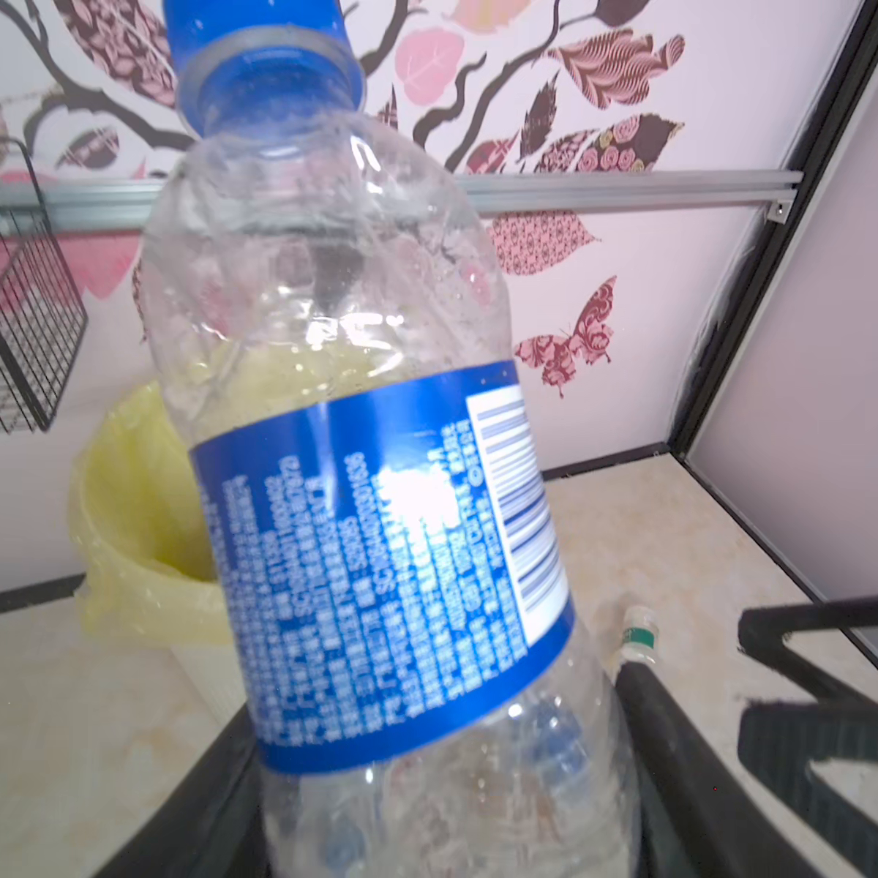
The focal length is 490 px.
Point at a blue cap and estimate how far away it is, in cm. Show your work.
Pixel: (221, 34)
Endpoints: (174, 66), (348, 41)
Size in the image = √((348 − 174)² + (66 − 41)²) = 176 px
Real size ≈ 2.8 cm
Depth = focal length × real size ÷ size in the image = 490 × 2.8 ÷ 176 = 7.8 cm
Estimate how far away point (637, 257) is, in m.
0.678
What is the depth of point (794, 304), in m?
0.700
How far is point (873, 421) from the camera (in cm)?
62.8
